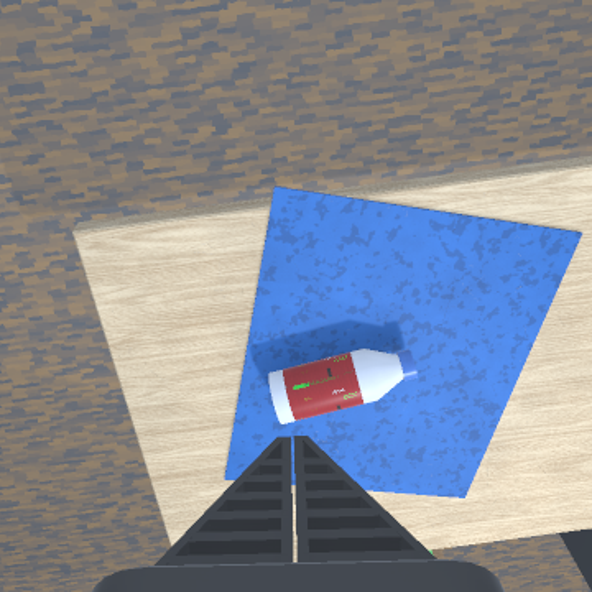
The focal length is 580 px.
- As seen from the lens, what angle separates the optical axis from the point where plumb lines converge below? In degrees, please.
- Roughly 29°
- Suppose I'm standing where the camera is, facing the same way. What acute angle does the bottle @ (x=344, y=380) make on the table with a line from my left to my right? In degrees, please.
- Roughly 15°
